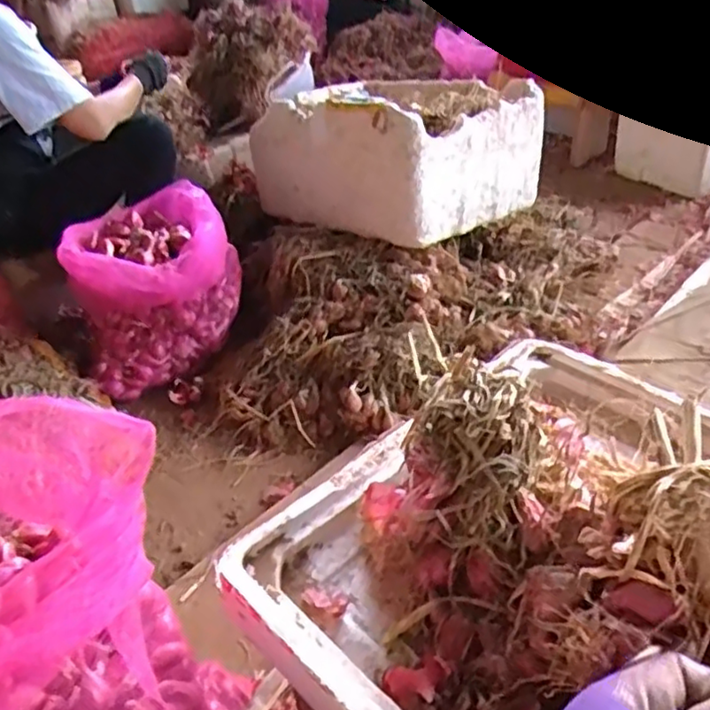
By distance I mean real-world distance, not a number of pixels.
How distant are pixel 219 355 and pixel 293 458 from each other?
33.2cm

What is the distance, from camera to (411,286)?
4.193 feet

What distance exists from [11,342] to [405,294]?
75.2cm

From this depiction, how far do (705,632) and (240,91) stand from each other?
175.2cm

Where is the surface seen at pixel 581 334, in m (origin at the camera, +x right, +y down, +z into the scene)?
(0.456, -0.042, 1.331)

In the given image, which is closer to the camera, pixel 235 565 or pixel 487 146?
pixel 235 565

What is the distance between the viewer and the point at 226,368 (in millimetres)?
1337

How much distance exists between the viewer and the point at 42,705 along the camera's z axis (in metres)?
0.433

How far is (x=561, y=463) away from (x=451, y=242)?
3.424ft

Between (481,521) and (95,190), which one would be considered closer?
(481,521)

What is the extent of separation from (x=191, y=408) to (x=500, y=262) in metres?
0.732

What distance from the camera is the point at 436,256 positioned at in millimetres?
1394

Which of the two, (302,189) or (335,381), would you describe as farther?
(302,189)

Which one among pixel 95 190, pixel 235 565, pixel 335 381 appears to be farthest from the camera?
pixel 95 190

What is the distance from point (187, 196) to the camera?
1.413m

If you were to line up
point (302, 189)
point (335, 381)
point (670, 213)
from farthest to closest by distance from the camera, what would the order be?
point (670, 213) → point (302, 189) → point (335, 381)

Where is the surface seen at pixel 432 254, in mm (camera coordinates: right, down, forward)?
(162, -210, 1382)

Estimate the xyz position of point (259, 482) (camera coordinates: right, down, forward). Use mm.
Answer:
(-166, 221, 1149)

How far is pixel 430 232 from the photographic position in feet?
4.429

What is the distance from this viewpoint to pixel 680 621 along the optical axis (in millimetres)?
326

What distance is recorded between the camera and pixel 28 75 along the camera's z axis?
1337mm

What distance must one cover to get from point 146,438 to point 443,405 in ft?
0.655

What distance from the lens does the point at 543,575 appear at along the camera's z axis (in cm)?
40.2
